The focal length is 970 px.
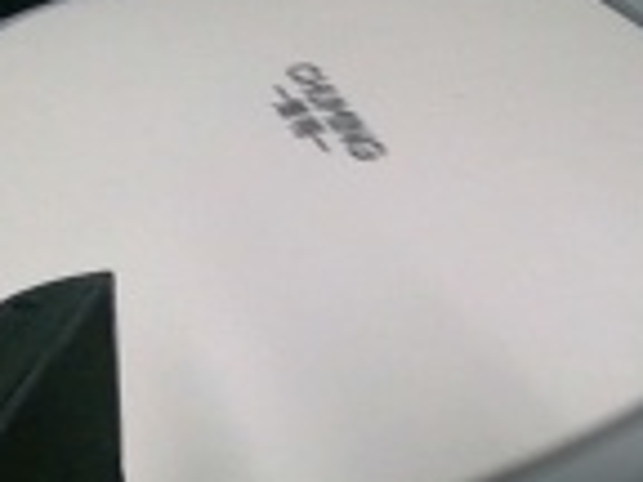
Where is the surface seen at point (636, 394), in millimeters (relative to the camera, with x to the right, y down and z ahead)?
(47, 23, 145)

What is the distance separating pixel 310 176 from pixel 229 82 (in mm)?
38

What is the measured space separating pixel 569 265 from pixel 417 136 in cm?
4.6

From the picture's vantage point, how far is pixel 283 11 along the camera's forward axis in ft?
0.776

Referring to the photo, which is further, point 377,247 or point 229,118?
point 229,118

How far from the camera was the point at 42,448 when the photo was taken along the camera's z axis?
0.079 metres

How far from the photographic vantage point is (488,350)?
0.511 ft

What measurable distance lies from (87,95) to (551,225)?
4.19 inches

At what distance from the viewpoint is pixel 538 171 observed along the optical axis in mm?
185

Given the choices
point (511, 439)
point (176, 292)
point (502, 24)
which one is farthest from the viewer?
point (502, 24)

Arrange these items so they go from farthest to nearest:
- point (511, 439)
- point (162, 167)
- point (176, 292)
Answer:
1. point (162, 167)
2. point (176, 292)
3. point (511, 439)

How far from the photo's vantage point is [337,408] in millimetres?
151

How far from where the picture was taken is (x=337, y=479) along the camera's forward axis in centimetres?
14.1

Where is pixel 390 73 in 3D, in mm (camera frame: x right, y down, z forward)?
(15, -37, 214)

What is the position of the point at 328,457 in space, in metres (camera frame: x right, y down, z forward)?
(0.001, 0.032, 0.144)

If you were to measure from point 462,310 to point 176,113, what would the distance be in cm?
8.2

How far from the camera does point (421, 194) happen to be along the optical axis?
184mm

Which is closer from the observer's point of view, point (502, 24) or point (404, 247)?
point (404, 247)

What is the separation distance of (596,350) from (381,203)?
0.050 metres

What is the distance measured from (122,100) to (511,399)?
112mm

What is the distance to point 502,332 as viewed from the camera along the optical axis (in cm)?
15.8

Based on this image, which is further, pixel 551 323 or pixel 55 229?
pixel 55 229

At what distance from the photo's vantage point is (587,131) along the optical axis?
7.56 inches
